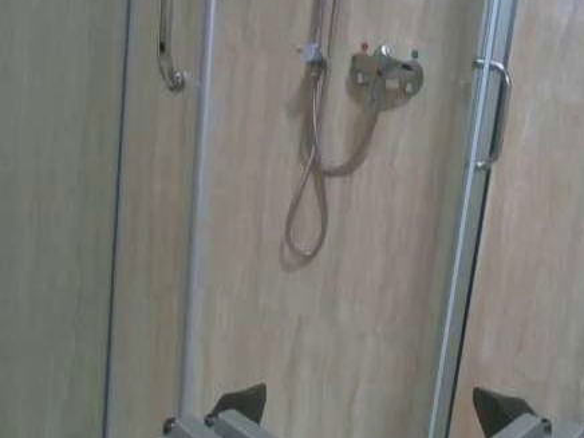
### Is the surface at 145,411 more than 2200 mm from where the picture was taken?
no

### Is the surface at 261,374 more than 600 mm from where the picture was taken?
yes

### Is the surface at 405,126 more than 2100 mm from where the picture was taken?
no

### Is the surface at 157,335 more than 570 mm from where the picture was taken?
yes

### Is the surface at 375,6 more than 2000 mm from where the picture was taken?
no

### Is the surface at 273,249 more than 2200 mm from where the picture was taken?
no

